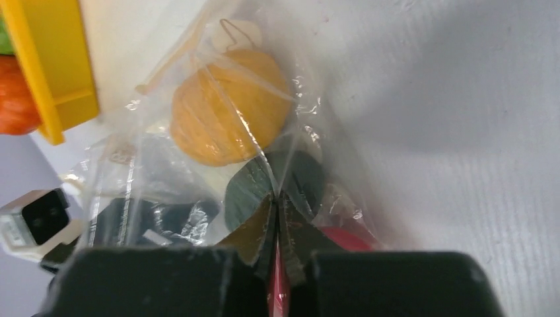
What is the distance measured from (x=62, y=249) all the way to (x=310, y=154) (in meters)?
0.241

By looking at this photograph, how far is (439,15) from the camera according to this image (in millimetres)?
122

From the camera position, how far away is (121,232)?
0.977 ft

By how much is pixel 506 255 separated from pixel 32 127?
17.18 inches

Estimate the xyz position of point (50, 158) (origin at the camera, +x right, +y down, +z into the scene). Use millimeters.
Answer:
(-527, 10, 659)

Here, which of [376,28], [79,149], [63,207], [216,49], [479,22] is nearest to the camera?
[479,22]

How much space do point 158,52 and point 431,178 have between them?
9.01 inches

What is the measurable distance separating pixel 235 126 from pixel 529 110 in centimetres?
13.5

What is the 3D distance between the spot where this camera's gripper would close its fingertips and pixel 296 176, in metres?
0.027

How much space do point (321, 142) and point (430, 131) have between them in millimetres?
65

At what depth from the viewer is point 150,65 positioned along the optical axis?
25.8 cm

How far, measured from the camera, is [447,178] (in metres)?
0.152

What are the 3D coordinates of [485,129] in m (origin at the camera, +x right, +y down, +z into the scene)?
(0.096, -0.012, 0.131)

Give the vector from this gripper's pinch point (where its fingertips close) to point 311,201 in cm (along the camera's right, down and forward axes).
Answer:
(2.2, 1.1, 3.0)

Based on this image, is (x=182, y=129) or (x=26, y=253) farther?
(x=26, y=253)

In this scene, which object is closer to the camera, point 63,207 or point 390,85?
point 390,85

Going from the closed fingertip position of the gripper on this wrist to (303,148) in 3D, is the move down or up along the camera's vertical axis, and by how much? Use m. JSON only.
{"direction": "up", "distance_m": 0.022}

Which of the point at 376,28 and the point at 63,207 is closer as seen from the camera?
the point at 376,28

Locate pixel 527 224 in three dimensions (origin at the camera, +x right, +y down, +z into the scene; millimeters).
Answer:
(124, 35, 139)

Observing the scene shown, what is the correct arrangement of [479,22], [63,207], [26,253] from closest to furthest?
[479,22] → [26,253] → [63,207]

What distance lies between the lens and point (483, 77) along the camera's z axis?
123mm

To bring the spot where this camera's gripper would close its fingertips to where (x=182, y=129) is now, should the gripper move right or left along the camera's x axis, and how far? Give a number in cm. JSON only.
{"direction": "left", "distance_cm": 5.7}

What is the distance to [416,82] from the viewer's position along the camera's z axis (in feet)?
0.458

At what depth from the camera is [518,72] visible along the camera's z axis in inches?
4.56

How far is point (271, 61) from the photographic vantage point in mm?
173

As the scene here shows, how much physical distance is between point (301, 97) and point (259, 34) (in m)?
0.046

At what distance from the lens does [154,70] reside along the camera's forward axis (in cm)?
25.7
